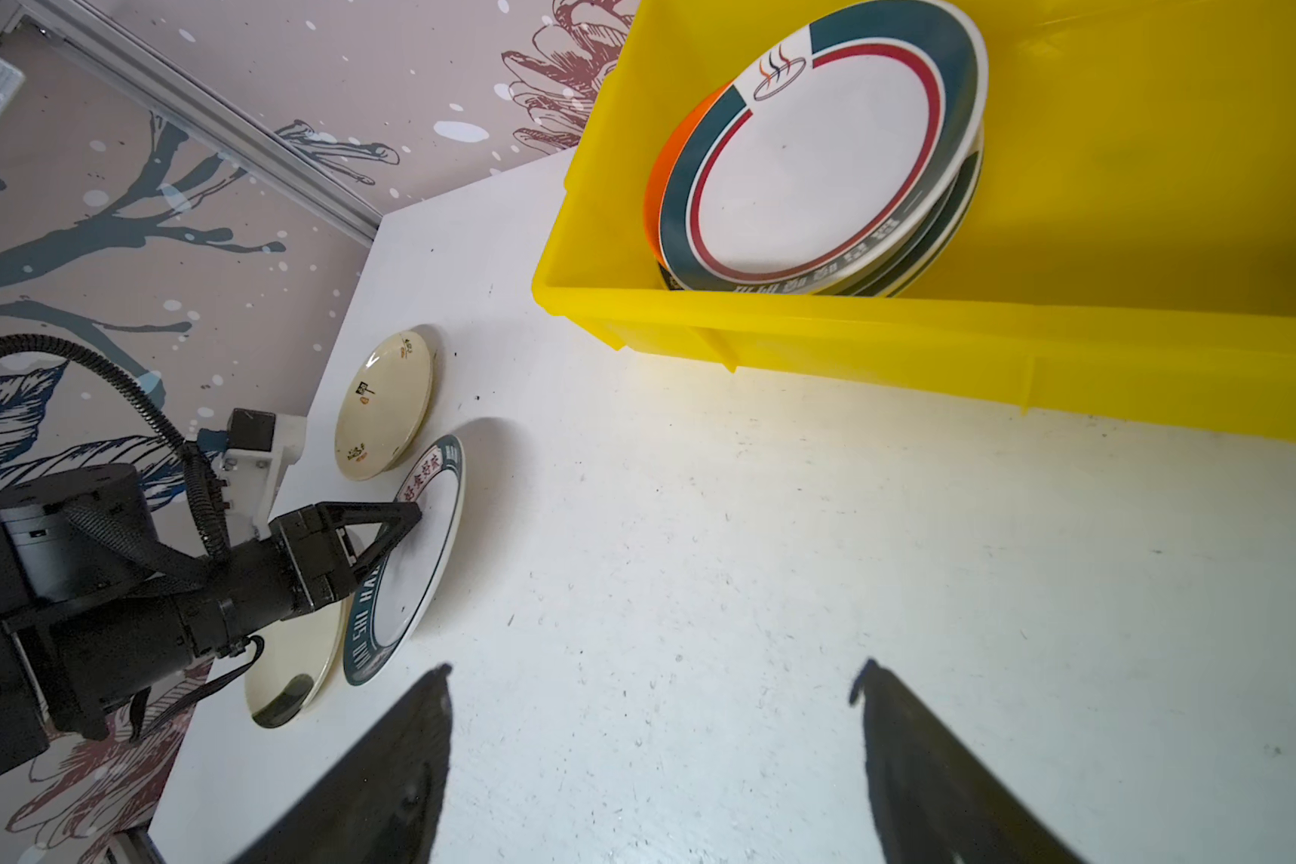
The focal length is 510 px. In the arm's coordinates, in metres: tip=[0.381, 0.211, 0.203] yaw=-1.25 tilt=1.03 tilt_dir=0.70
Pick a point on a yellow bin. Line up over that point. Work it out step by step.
Yellow bin: pixel (1245, 274)
Spot straight below the gripper: (869, 685)
Gap right in the picture ≈ 0.178 m
Gap up in the picture ≈ 0.146 m
Picture right, in the arm's axes = (cos(yaw), sin(yaw)) = (cos(-1.25), sin(-1.25)) = (0.315, -0.949)
Picture up, in the arm's axes = (-sin(yaw), cos(yaw)) = (0.949, 0.315)
Move = gap right · picture right + gap up · picture up = 0.178 · (0.315, -0.949) + 0.146 · (0.949, 0.315) = (0.195, -0.123) m
Target = tip + move = (0.381, 0.211) + (0.195, -0.123) = (0.576, 0.088) m
Distance to move = √(0.195² + (-0.123)²) = 0.231 m
Lined up already (within 0.02 m)? 0.231 ≥ 0.02, so no
